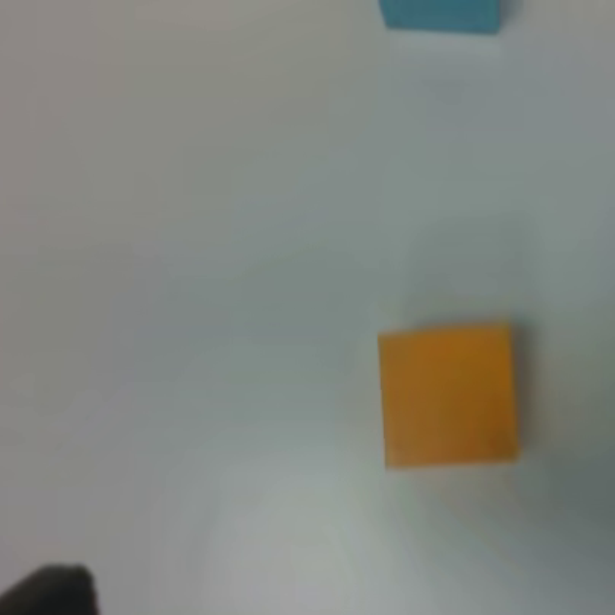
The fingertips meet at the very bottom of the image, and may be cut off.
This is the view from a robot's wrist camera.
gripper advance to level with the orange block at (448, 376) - 6.1 inches.
